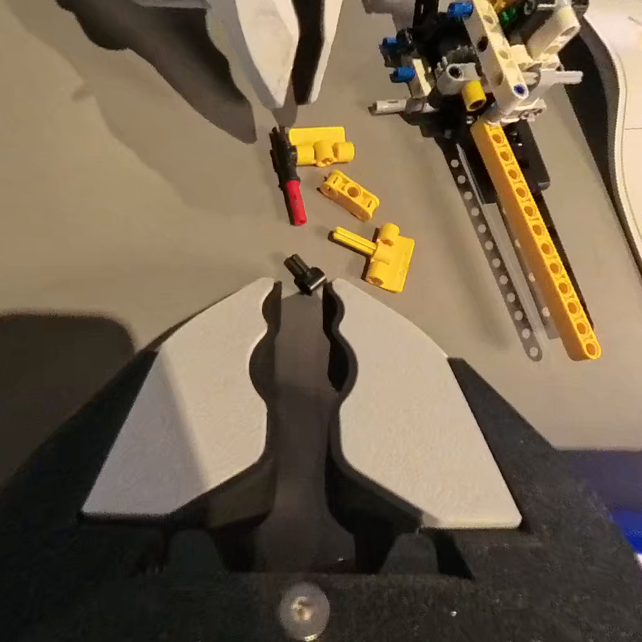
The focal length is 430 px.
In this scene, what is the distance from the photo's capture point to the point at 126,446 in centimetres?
7.2

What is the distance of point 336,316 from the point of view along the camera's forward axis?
11.4 cm

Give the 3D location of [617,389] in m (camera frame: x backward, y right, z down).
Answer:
(-0.192, 0.127, 0.030)

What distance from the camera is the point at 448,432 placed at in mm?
80

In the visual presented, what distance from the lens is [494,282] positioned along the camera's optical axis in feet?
0.608

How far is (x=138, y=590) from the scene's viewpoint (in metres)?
0.051

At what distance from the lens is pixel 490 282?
0.607ft

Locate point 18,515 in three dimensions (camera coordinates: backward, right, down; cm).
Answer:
(-6.1, -4.4, 2.8)

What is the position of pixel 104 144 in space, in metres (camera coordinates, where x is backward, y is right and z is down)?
(-0.147, -0.077, -0.062)

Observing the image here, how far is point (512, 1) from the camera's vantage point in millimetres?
164

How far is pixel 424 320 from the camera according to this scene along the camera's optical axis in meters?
0.171

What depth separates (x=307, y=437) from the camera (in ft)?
0.479
